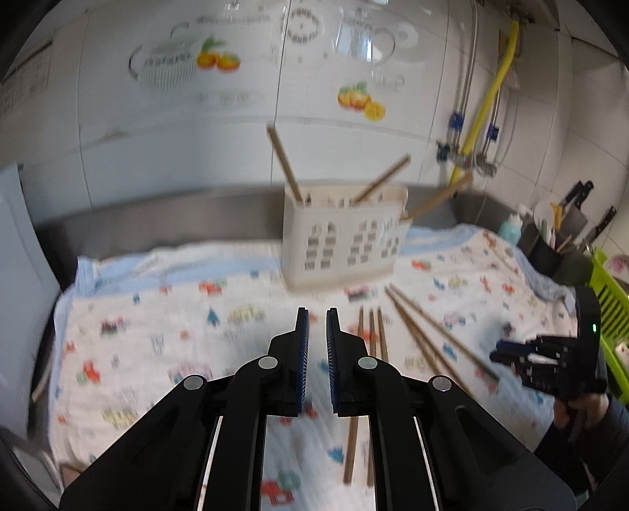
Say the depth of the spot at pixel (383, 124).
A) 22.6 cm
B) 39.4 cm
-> B)
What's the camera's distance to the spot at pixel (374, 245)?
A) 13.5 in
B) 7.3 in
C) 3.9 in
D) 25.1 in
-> A)
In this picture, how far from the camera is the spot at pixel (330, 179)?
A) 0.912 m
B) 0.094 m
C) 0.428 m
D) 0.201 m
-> C)
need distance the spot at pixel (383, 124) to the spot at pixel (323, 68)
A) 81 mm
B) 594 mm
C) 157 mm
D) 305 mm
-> C)
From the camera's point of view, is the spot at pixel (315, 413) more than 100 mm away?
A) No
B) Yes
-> B)
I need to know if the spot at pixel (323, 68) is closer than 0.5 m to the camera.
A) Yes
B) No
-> A)
